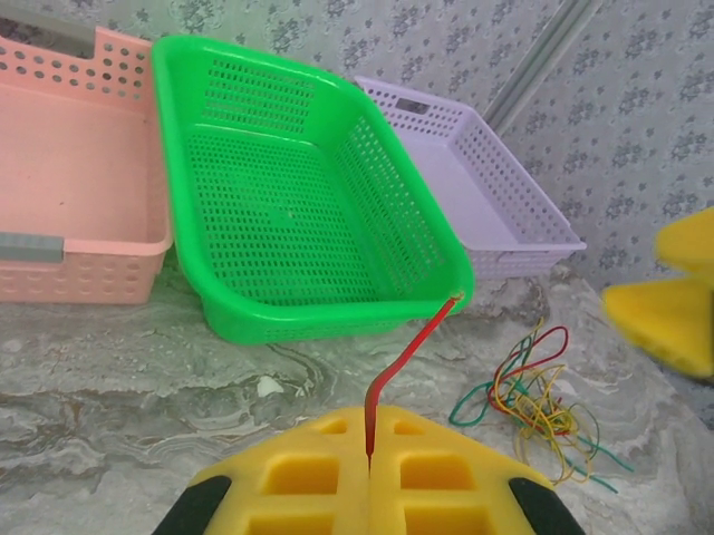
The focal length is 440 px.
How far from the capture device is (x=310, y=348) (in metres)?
0.401

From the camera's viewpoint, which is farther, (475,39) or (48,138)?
(475,39)

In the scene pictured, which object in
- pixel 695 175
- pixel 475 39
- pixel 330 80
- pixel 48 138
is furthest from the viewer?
pixel 475 39

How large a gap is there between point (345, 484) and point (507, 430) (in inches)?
16.76

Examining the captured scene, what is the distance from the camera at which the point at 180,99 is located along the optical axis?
0.480 meters

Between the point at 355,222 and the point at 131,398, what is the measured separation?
0.313 metres

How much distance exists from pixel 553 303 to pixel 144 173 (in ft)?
1.815

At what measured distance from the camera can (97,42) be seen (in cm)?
43.7

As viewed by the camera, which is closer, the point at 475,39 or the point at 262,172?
the point at 262,172

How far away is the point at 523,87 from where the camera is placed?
0.844 m

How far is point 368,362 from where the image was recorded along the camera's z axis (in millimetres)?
419

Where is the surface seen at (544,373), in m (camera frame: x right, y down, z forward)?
(0.219, 0.127, 0.522)

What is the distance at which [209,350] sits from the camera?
0.356 m

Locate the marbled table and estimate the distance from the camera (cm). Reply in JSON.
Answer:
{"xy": [135, 390], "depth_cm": 31.2}

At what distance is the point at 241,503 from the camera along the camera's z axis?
2.27 inches

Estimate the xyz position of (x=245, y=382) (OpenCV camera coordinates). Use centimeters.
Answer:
(-9.4, 9.3, 35.2)

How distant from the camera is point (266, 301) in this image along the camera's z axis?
405mm

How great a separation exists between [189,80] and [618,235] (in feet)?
2.286

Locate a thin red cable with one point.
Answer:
(407, 351)
